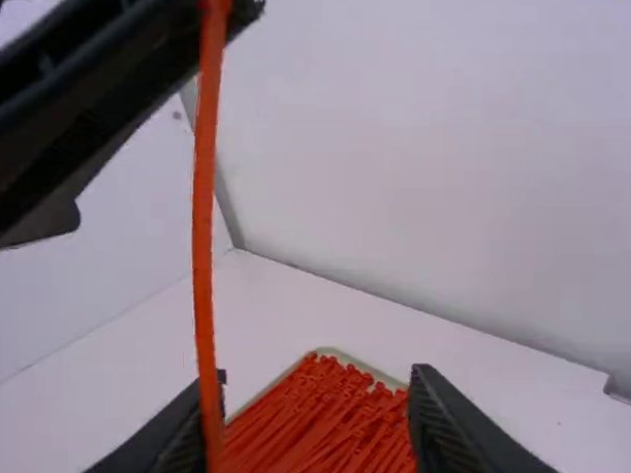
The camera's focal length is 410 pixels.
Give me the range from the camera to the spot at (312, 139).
61.4 centimeters
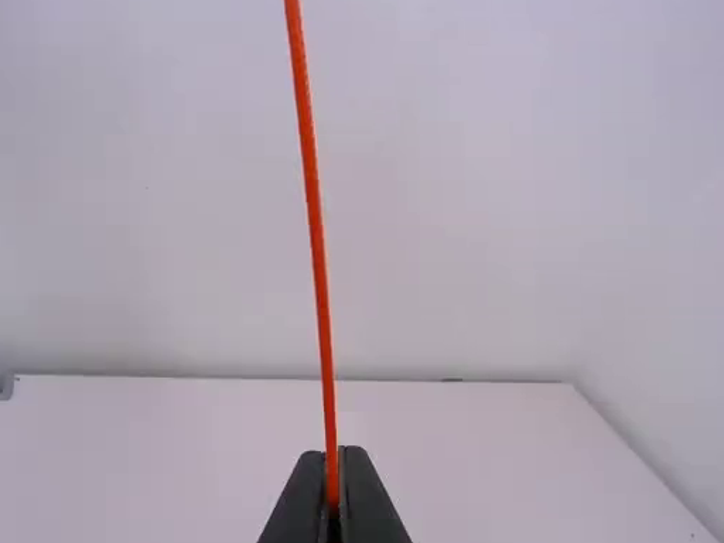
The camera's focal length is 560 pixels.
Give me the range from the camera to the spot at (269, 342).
61.0 centimeters
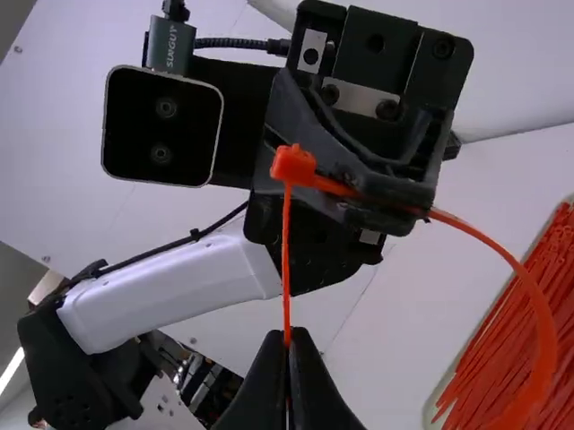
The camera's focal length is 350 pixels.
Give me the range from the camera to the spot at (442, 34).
12.6 centimeters
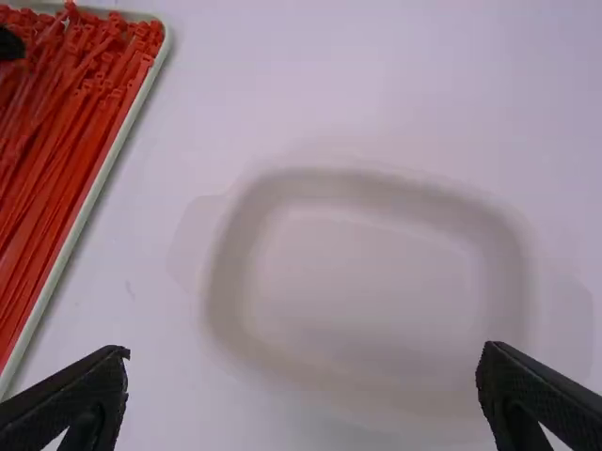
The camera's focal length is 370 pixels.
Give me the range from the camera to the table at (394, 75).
30.2 centimeters
